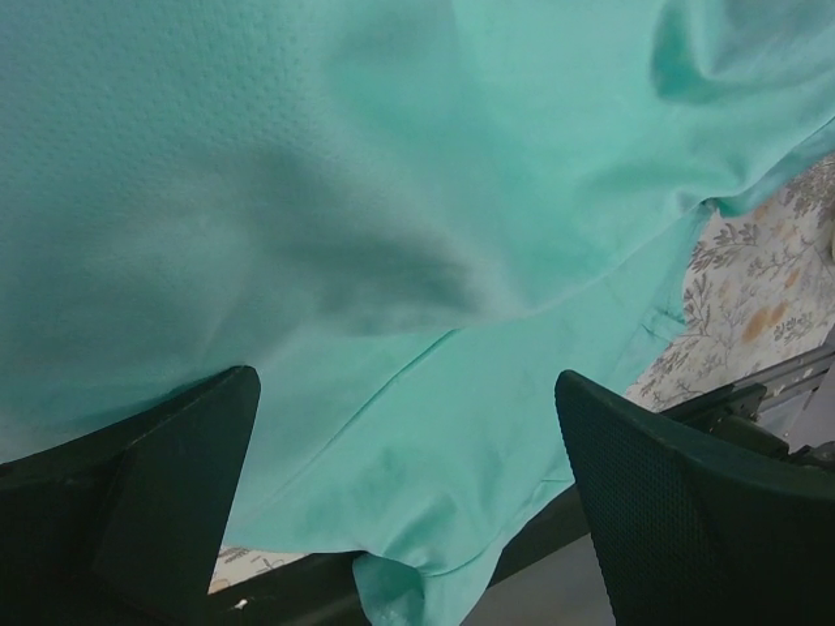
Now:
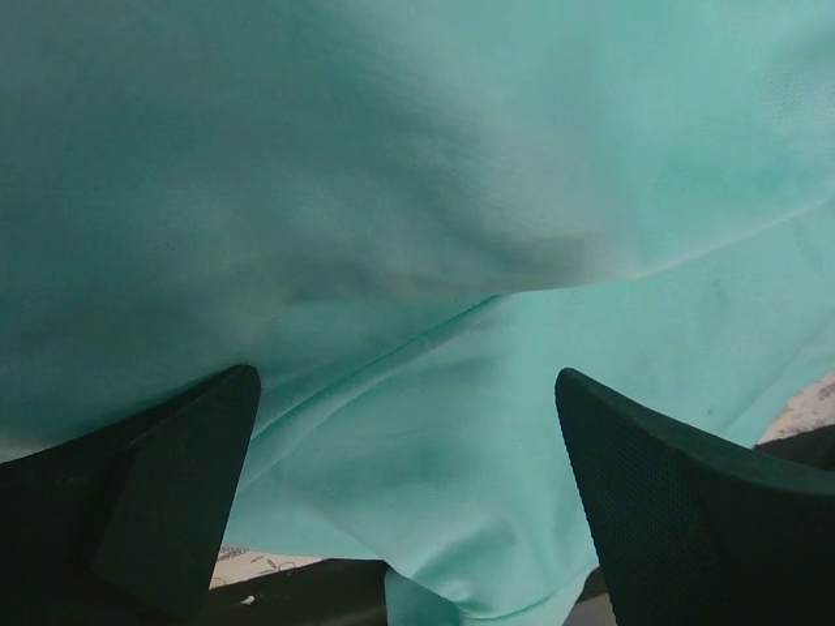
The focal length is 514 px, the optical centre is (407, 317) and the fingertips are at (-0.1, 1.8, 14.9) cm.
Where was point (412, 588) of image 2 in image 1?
[378, 572]
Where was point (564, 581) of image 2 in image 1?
[491, 539]
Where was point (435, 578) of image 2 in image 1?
[401, 550]
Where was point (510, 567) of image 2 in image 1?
[454, 532]
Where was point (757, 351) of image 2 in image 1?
[593, 361]
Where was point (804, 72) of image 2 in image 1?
[592, 198]
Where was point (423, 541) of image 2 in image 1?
[391, 523]
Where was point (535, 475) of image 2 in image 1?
[461, 464]
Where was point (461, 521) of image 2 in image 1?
[415, 503]
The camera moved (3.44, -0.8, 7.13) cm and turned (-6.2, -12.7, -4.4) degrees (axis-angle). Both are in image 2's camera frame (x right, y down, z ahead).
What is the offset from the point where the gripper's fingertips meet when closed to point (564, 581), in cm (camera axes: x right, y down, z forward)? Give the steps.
In image 1: (491, 539)
Lens distortion: small
Without the rotation = (491, 539) rotated by (6.2, 12.7, 4.4) degrees = (592, 497)
Parallax in y = 497 - 581 = -84 px
Pixels from centre = 497 - 317 = 180 px
Depth = (focal length · move down - pixels from centre · move ahead) / parallax = (514 · (-0.8) - 180 · 7.13) / (-84) = (-411.2 - 1283.4) / (-84) = -1694.6 / (-84) = 20.2 cm
Right of the camera = (x - centre x) · depth / focal length = (564 - 407) · 20.2 / 514 = 6.2 cm
Down from the camera = (y - centre y) · depth / focal length = (581 - 317) · 20.2 / 514 = 10.4 cm
Offset = (right, down, depth) - fingertips = (6.2, 10.4, 20.2) - (-0.1, 1.8, 14.9) = (6.3, 8.6, 5.3) cm
Between the fingers? no
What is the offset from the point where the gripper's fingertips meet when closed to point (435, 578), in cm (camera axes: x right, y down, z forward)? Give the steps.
In image 1: (401, 550)
Lens distortion: small
Without the rotation = (401, 550) rotated by (6.2, 12.7, 4.4) degrees = (499, 492)
Parallax in y = 492 - 578 = -86 px
Pixels from centre = 492 - 317 = 175 px
Depth = (focal length · move down - pixels from centre · move ahead) / parallax = (514 · (-0.8) - 175 · 7.13) / (-86) = (-411.2 - 1247.75) / (-86) = -1658.95 / (-86) = 19.3 cm
Right of the camera = (x - centre x) · depth / focal length = (435 - 407) · 19.3 / 514 = 1.1 cm
Down from the camera = (y - centre y) · depth / focal length = (578 - 317) · 19.3 / 514 = 9.8 cm
Offset = (right, down, depth) - fingertips = (1.1, 9.8, 19.3) - (-0.1, 1.8, 14.9) = (1.2, 8.0, 4.4) cm
Between the fingers? no
